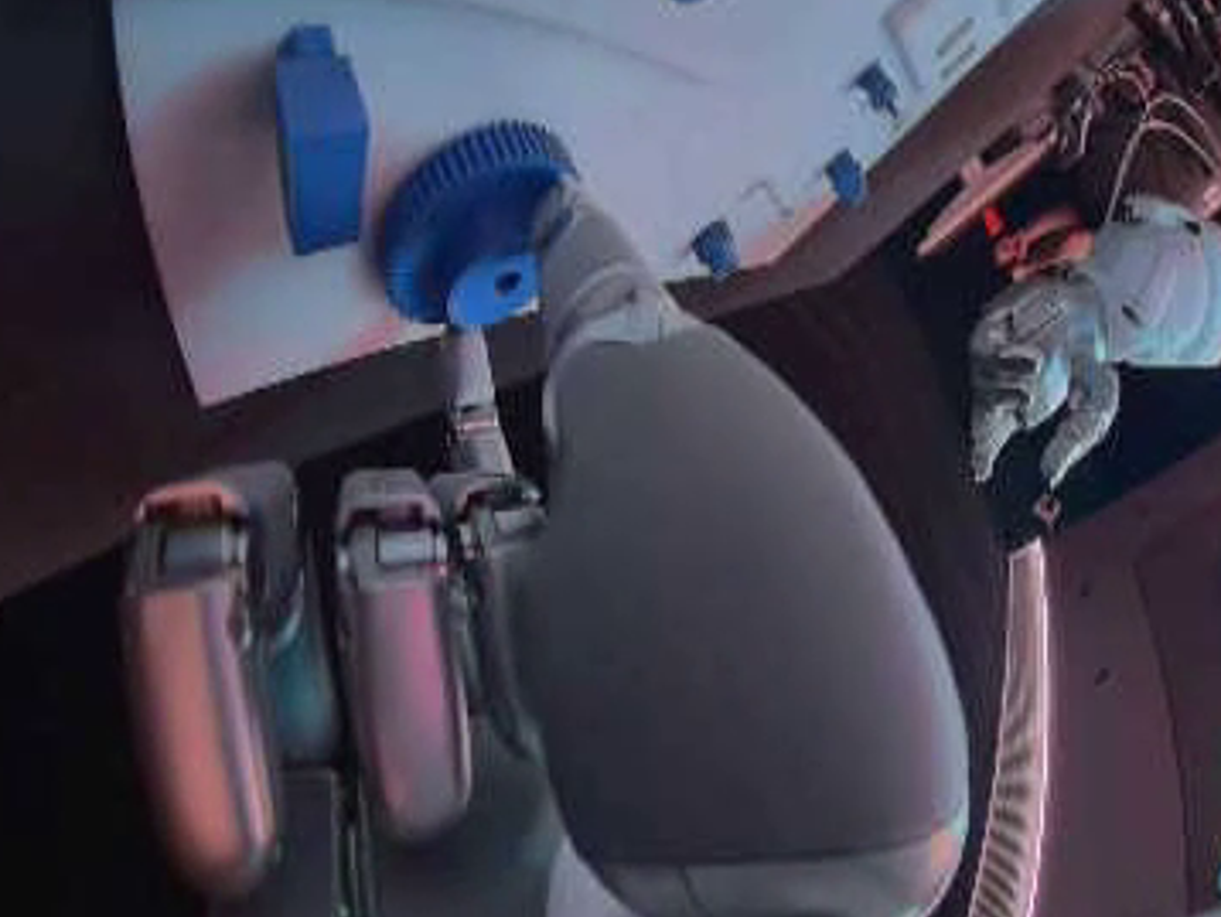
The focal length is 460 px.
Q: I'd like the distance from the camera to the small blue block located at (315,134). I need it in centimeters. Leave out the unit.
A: 5
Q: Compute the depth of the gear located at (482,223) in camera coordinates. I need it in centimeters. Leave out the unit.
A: 11
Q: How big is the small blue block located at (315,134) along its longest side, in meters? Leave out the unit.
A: 0.03
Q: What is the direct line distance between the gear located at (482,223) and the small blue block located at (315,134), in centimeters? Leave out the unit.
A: 6
